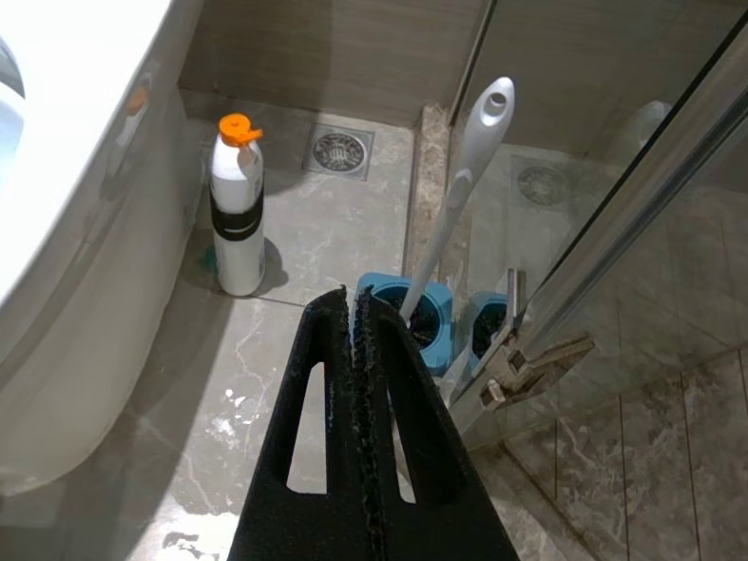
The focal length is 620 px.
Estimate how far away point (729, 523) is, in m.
0.699
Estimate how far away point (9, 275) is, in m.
0.365
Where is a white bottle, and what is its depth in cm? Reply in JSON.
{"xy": [235, 153], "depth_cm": 61.3}
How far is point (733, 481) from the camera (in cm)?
72.2
